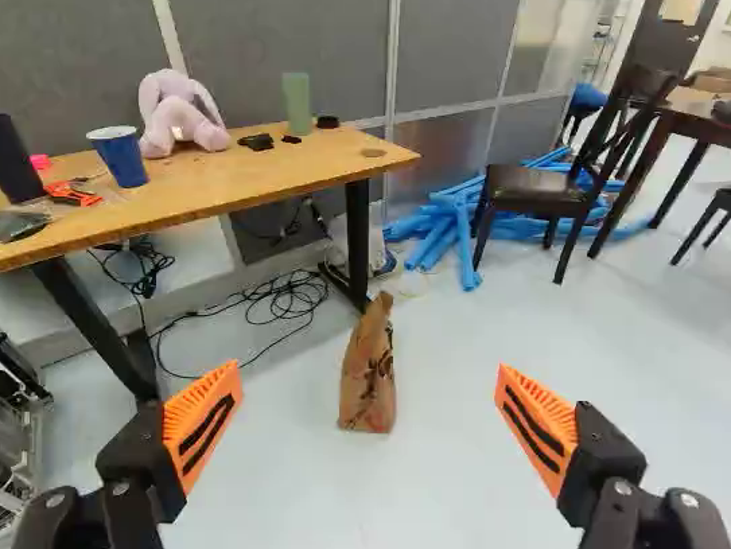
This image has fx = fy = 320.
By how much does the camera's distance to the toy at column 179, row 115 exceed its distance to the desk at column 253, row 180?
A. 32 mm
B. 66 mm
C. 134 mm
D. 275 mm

C

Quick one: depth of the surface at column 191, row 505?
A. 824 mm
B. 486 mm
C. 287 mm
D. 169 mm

A

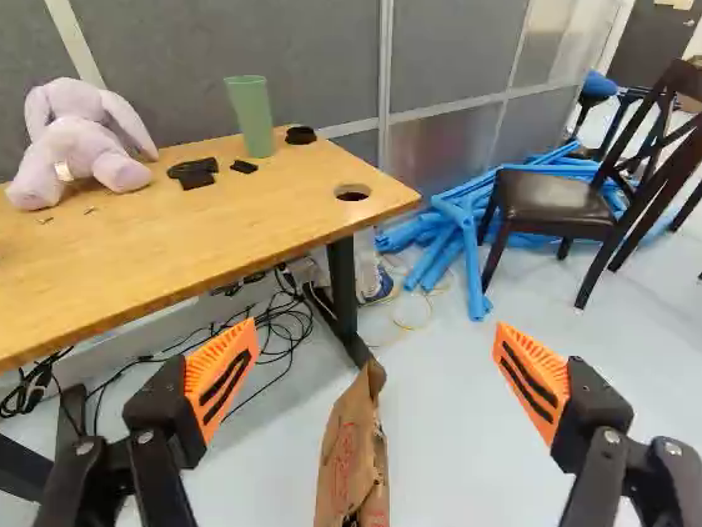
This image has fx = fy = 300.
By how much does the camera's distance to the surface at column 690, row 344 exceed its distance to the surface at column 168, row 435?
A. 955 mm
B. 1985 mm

A

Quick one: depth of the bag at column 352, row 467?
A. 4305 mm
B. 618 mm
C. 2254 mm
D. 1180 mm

B

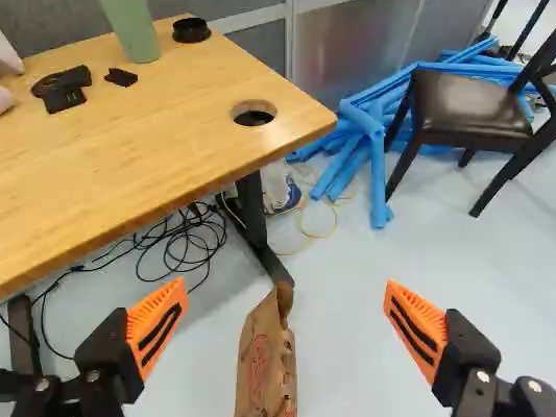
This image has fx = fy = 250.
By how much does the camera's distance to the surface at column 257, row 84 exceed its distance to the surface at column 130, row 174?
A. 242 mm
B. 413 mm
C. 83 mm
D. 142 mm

D

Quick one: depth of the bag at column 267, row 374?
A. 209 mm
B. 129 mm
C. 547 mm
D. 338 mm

C

